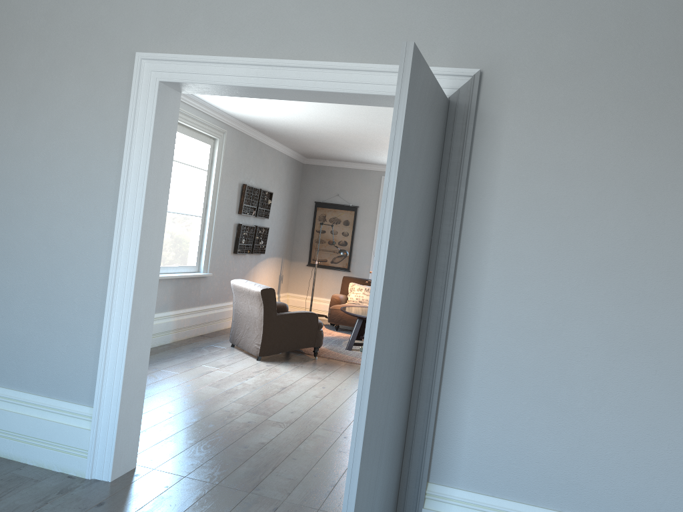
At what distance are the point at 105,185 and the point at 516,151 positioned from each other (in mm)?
2058

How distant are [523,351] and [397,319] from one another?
689 millimetres

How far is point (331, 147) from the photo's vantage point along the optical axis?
8785 millimetres

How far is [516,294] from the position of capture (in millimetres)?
2571

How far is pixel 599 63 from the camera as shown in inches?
98.4

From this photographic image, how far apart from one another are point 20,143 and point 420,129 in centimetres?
228

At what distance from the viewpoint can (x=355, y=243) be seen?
10.2 metres

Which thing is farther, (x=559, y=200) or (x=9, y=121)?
(x=9, y=121)

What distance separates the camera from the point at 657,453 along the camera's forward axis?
242cm

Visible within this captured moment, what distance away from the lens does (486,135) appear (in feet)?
8.57

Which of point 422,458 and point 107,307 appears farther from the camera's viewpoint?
point 107,307

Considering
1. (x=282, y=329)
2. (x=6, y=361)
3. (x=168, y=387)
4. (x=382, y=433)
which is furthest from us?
(x=282, y=329)

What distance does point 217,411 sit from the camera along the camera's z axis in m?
4.43

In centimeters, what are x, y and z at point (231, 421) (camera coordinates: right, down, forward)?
(-78, 121, 423)

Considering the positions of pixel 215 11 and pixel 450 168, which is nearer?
pixel 450 168

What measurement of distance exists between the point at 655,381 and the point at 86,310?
8.93 ft

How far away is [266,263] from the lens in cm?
930

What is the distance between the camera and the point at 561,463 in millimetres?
2514

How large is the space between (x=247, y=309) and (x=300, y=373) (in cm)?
103

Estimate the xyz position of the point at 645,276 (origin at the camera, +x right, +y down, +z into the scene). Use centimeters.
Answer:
(126, 10, 244)

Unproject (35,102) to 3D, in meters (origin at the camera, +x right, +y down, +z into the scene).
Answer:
(-1.65, -0.81, 3.20)

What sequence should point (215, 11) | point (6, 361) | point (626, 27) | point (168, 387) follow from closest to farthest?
point (626, 27), point (215, 11), point (6, 361), point (168, 387)

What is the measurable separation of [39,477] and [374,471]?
73.4 inches
